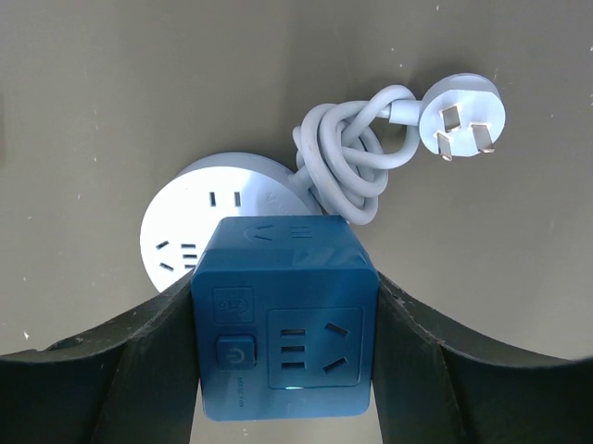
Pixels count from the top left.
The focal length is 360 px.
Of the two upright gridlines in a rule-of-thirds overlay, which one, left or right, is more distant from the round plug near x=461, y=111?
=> Left.
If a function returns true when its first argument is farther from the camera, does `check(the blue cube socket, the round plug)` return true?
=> No.
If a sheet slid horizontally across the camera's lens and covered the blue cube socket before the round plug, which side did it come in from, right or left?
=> Left.
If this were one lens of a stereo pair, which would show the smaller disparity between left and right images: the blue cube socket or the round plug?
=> The round plug.
